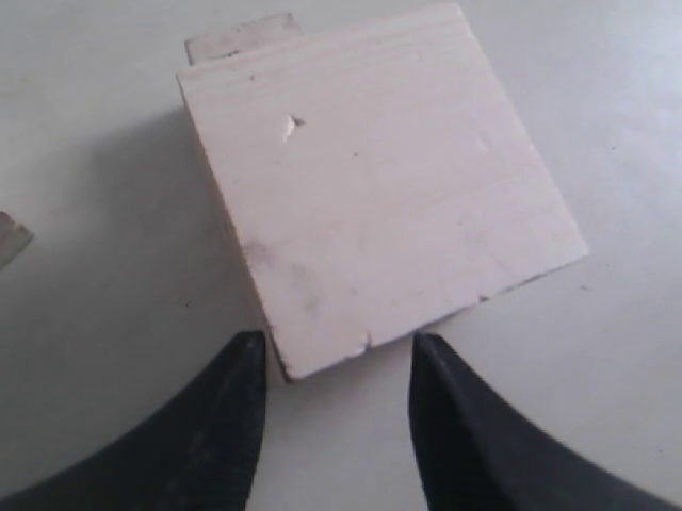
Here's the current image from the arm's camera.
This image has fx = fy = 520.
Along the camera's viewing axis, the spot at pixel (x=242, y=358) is 10.0 centimetres out.
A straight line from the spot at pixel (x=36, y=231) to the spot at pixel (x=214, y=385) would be 13.4 centimetres long.
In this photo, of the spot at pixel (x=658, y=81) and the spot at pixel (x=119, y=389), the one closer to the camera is the spot at pixel (x=119, y=389).
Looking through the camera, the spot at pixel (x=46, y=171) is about 19.6 centimetres away.
